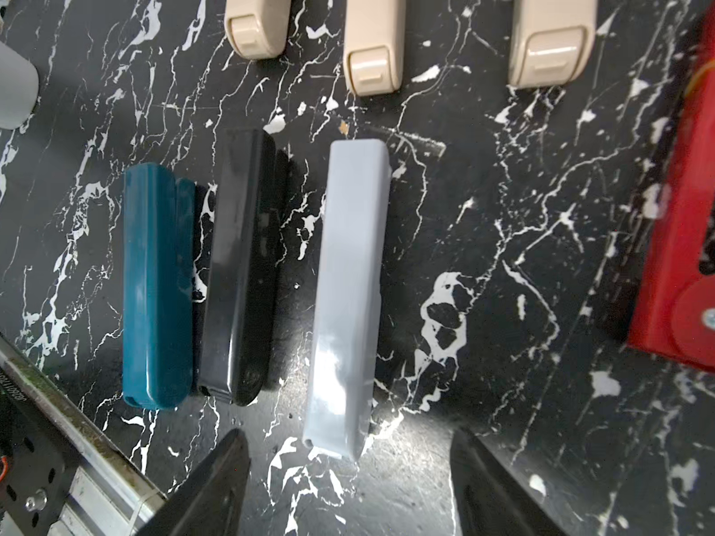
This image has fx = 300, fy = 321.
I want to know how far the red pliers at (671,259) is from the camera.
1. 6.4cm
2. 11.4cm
2.
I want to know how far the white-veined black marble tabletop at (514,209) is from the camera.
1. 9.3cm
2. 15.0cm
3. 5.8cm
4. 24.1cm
2.
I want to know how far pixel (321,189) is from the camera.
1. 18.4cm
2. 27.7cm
1.
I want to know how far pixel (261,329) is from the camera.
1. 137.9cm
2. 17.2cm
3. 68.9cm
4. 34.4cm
2.
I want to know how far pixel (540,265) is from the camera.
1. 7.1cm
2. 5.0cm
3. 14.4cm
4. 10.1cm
3.
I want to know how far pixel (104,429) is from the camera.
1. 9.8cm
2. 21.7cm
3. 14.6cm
2.
